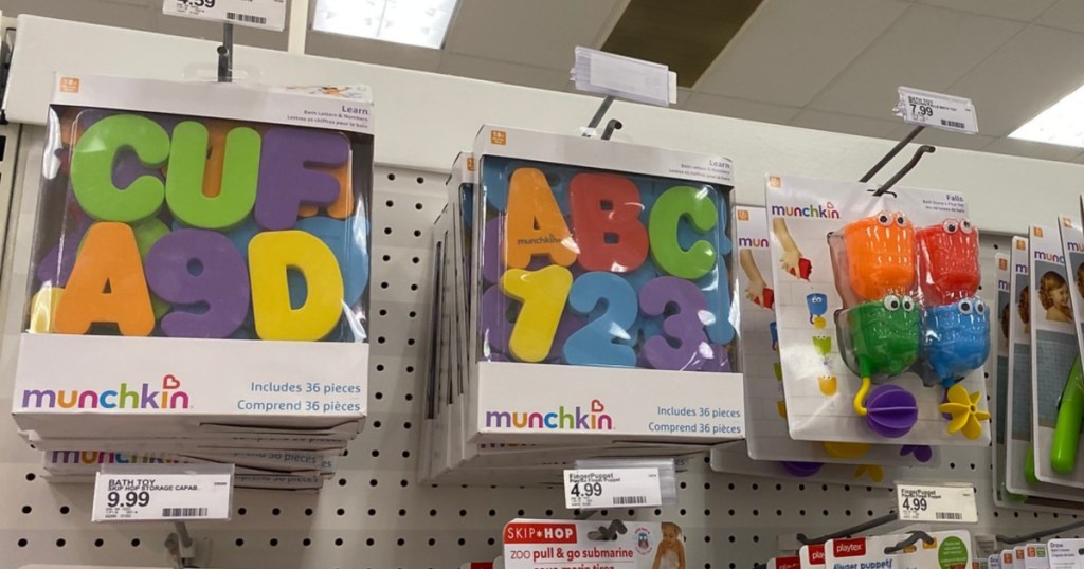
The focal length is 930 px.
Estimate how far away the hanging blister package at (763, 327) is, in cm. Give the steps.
Edges: (738, 204), (924, 465)
Actual size ≈ 35.2 cm
Size in the image = √((924 - 738)² + (465 - 204)²) = 320 px
Distance = focal length · actual size / size in the image = 930 · 35.2 / 320 = 102.3 cm
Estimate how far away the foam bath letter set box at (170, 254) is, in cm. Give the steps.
Edges: (31, 254), (369, 254)
Actual size ≈ 25.4 cm
Size in the image = 369 - 31 = 338 px
Distance = focal length · actual size / size in the image = 930 · 25.4 / 338 = 69.9 cm
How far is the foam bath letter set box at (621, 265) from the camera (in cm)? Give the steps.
Edges: (601, 139), (601, 439)
Actual size ≈ 25.5 cm
Size in the image = 439 - 139 = 300 px
Distance = focal length · actual size / size in the image = 930 · 25.5 / 300 = 79.0 cm
